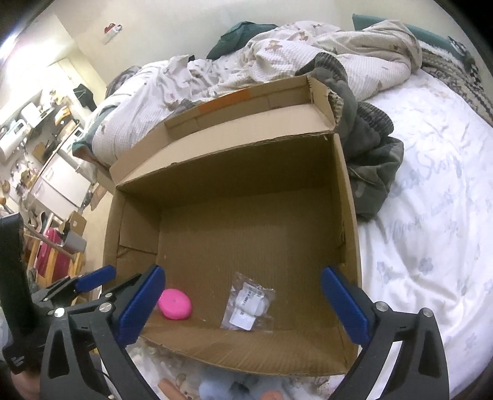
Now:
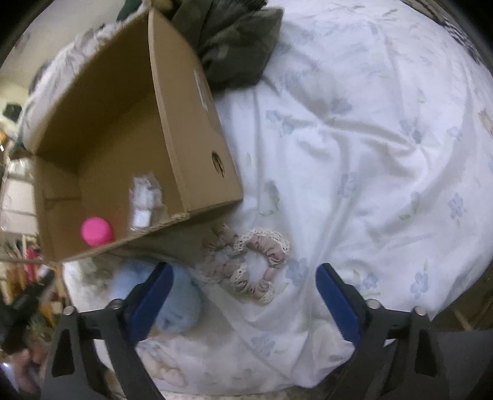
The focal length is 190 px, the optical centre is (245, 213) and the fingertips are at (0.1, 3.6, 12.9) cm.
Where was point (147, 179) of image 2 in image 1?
[261, 289]
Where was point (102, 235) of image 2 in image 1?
[182, 312]
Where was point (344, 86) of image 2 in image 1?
[433, 245]
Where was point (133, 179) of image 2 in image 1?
[239, 278]
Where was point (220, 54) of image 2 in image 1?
[358, 190]
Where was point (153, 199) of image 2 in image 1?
[263, 310]
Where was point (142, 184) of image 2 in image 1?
[253, 291]
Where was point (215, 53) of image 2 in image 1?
[353, 187]
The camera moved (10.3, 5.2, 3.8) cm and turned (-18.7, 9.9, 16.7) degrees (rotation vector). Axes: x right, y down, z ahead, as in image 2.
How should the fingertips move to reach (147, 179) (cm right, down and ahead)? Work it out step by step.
Same point in image 1: (261, 289)
Lens distortion: too large to triangulate
Estimated depth ≈ 18.8 cm
Right of the camera ≈ -10.8 cm
Down from the camera ≈ -3.8 cm
From the fingertips = (right, down, depth) − fingertips = (-10.8, -3.8, 18.8) − (0.1, 3.6, 12.9) = (-10.9, -7.4, 5.9) cm
Is that point where the fingertips would close? no
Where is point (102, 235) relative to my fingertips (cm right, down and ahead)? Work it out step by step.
Same point in image 1: (182, 312)
Lens distortion: too large to triangulate
Estimated depth ≈ 20.5 cm
Right of the camera ≈ -19.5 cm
Down from the camera ≈ 3.1 cm
From the fingertips = (right, down, depth) − fingertips = (-19.5, 3.1, 20.5) − (0.1, 3.6, 12.9) = (-19.6, -0.5, 7.6) cm
Is that point where the fingertips would close? no
